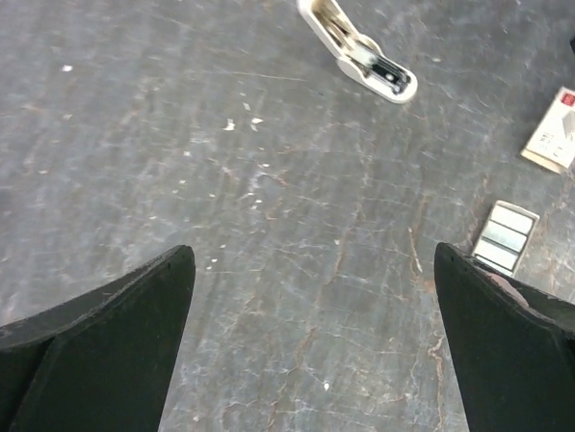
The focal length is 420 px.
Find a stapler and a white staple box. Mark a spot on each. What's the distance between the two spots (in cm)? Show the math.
Stapler: pixel (355, 46), depth ≈ 33.1 cm
White staple box: pixel (562, 128), depth ≈ 28.9 cm
Gap across the image ≈ 15.8 cm
Depth gap = 33.1 − 28.9 = 4.2 cm
Total distance = √(gap across the image² + depth gap²) = √(15.8² + 4.2²) = 16.3 cm
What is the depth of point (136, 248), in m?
0.361
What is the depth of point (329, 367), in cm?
30.4
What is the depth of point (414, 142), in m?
0.327
